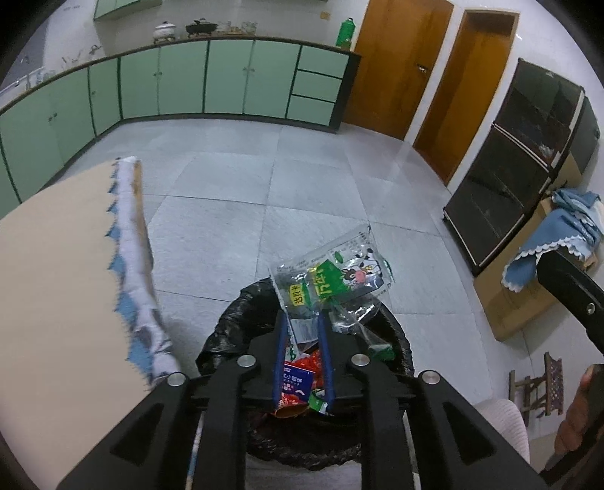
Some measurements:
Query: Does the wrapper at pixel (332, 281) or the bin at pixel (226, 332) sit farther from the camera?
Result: the bin
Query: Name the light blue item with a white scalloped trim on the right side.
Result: A piece of cloth
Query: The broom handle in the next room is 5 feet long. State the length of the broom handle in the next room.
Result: The broom handle is 5 feet long.
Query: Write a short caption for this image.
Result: A gripper drops a plastic wrapper into a kitchen trash bin.
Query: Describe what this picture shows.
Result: A gripper holds a clear plastic wrapper with green printing over a black-lined trash bin in a kitchen with green cabinets and a grey tiled floor.
